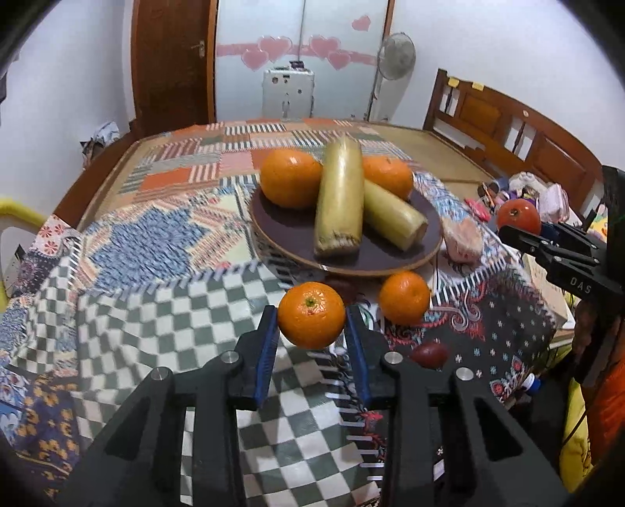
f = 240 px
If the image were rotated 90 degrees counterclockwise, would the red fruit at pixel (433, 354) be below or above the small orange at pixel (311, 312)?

above

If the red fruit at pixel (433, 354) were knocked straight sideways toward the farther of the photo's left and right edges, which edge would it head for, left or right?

left

